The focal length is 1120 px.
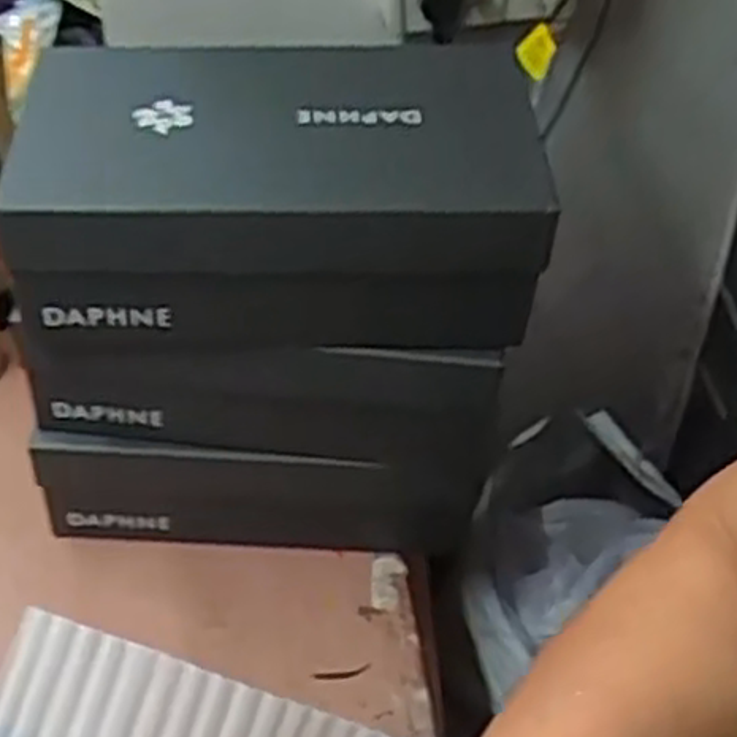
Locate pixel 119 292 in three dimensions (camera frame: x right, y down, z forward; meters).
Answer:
(-0.140, -0.042, 0.627)

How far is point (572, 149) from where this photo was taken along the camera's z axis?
0.987 metres

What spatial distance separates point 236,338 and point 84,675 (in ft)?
0.764

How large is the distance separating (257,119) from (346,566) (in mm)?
321

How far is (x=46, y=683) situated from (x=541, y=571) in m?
0.516

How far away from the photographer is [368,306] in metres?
0.652

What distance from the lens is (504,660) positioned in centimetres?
91.3

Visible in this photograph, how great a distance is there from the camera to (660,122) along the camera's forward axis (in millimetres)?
1018

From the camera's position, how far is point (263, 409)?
70.2 cm

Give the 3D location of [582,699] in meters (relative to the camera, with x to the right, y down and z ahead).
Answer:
(0.075, 0.117, 0.395)

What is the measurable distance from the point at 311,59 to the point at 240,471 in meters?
0.260

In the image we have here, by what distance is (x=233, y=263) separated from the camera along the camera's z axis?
0.622 m

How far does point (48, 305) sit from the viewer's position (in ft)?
2.081

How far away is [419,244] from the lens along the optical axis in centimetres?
62.1

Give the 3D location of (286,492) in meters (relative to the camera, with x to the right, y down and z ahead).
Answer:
(-0.057, 0.084, 0.757)

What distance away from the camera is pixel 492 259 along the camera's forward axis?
63.0 cm

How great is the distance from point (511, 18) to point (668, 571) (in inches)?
23.03
